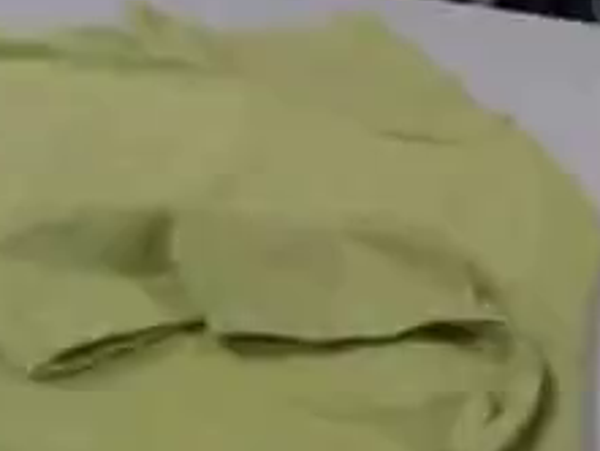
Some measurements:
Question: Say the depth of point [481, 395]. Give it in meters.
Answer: Approximately 0.254 m.

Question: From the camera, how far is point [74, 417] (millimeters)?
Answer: Roughly 247 mm.

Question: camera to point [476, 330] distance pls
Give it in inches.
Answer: It's 11.1 in away.

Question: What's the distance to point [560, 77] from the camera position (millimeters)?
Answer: Looks like 504 mm.

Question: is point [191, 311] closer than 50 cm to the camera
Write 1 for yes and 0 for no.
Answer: 1

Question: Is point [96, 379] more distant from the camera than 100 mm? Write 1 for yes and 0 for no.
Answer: 1

